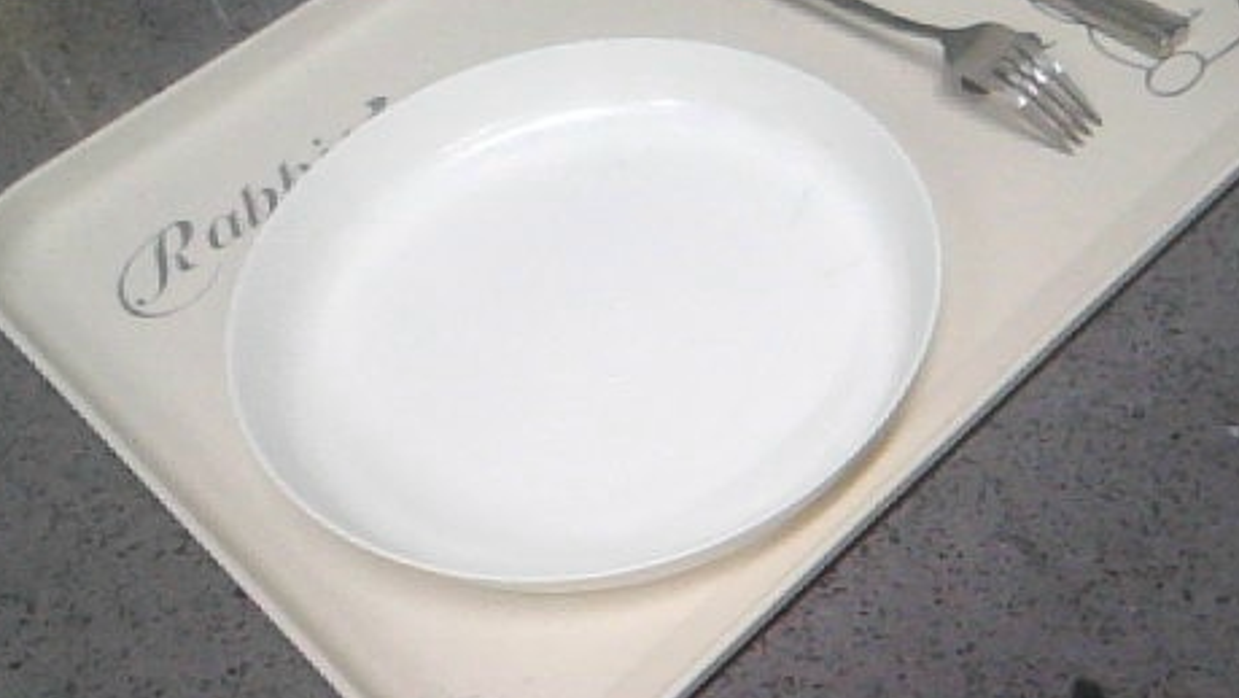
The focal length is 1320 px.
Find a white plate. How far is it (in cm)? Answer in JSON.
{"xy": [599, 300], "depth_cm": 36.0}
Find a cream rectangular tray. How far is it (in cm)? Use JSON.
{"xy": [101, 260], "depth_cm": 38.7}
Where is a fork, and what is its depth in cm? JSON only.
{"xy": [1000, 63], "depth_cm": 38.6}
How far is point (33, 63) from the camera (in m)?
0.45
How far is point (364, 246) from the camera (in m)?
0.37
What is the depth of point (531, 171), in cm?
38.8
